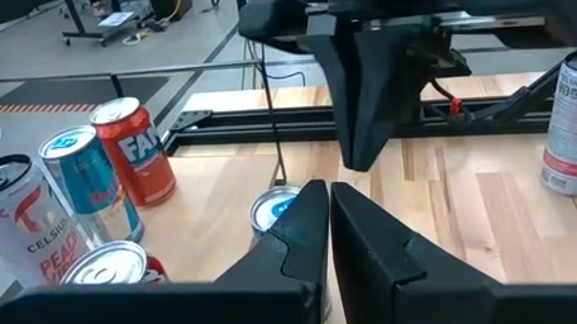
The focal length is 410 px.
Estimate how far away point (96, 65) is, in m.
3.539
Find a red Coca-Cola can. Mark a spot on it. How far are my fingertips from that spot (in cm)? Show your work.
Where the fingertips would meet: pixel (329, 198), depth: about 11.0 cm
Red Coca-Cola can: pixel (117, 263), depth: about 25.9 cm
Ahead = object depth - fingertip depth = 25.9 - 11.0 = 14.9 cm
Right of the fingertips: about -12.1 cm
Down from the fingertips: about 6.8 cm
Total distance = sqrt(ahead^2 + right^2 + down^2) = sqrt(14.9^2 + (-12.1)^2 + 6.8^2) = 20.4 cm
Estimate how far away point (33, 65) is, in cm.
380.5
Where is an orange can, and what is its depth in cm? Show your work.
Position in the image: (119, 117)
Edge pixels: (111, 100), (160, 203)
Span in pixels = sqrt((160 - 111)^2 + (203 - 100)^2) = 114 px
Real span: about 13.2 cm
Distance = focal length * real span / span in pixels = 410 * 13.2 / 114 = 47.5 cm
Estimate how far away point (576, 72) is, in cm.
39.5
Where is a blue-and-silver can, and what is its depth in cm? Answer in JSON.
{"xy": [72, 152], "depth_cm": 36.6}
